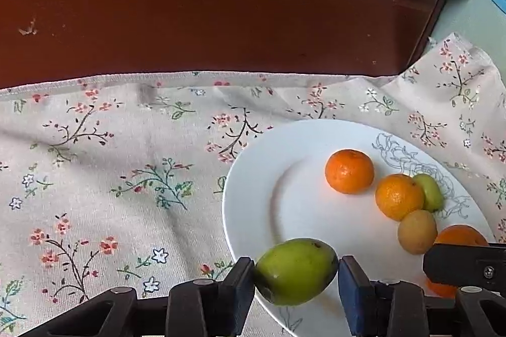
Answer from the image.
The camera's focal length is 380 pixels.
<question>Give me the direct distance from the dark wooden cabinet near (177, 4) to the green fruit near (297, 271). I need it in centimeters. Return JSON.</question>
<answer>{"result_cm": 21.2}</answer>
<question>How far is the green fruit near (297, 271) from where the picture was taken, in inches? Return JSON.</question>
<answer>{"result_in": 5.4}</answer>
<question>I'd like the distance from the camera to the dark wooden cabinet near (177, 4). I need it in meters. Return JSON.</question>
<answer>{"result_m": 0.244}</answer>
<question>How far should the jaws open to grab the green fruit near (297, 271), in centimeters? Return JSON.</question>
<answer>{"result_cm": 3.3}</answer>
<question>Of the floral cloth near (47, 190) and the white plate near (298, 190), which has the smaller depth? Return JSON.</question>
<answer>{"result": "floral cloth"}</answer>
